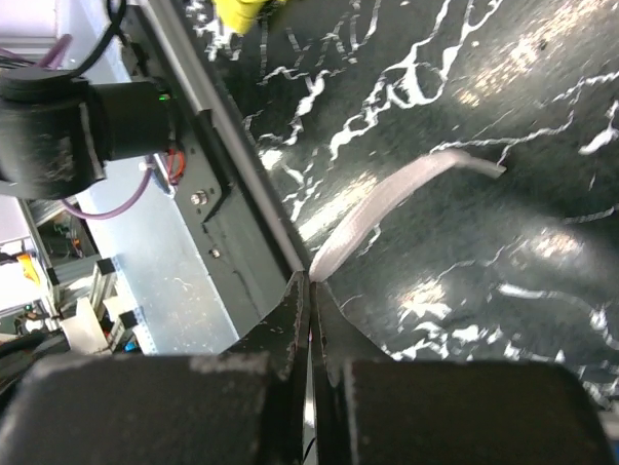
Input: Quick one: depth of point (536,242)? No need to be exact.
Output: 6 in.
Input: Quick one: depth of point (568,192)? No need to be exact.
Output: 6 in.
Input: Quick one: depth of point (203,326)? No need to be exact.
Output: 19 in.
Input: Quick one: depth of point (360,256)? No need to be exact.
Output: 10 in.
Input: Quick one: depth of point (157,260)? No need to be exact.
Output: 21 in.
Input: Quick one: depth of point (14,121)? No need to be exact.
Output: 10 in.
